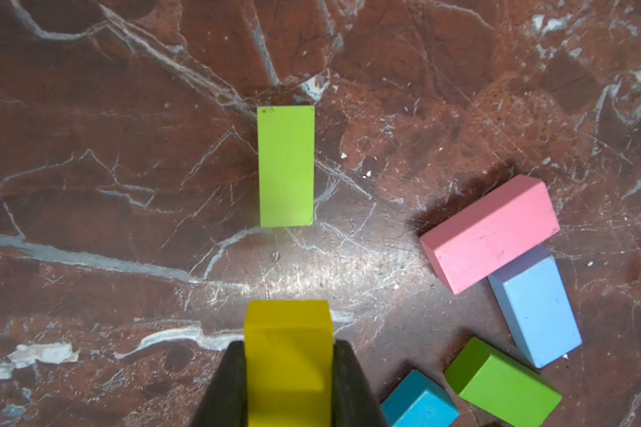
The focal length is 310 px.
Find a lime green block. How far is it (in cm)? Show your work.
Pixel: (490, 379)
Opposite edges: (455, 359), (549, 415)
Span in the image = √((549 - 455)² + (415 - 359)²) = 109 px
Actual span ≈ 6.3 cm
Depth = focal length × actual span / span in the image = 310 × 6.3 / 109 = 17.9 cm
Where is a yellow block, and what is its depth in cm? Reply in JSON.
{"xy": [288, 328], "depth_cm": 8.4}
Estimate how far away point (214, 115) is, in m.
0.138
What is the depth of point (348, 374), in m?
0.078
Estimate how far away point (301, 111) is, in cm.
12.9
